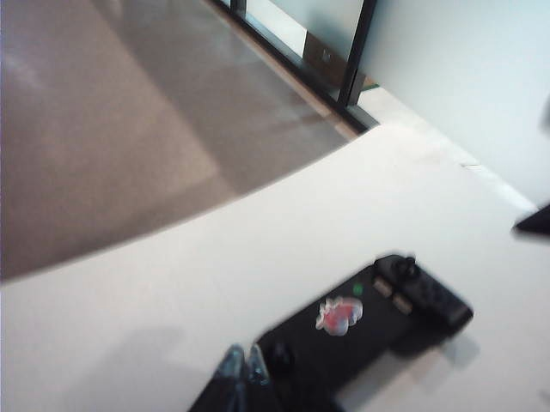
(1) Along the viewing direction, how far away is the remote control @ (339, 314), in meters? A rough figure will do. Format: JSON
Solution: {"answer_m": 0.39}
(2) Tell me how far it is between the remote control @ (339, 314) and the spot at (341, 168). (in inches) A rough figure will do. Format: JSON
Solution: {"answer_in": 10}
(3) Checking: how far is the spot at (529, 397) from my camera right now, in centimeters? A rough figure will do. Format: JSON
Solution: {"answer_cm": 38}
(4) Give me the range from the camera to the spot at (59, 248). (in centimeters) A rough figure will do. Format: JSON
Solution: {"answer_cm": 127}
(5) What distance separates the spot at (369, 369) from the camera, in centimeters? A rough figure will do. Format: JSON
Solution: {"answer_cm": 38}
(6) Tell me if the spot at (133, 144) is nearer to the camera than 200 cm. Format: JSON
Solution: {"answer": true}
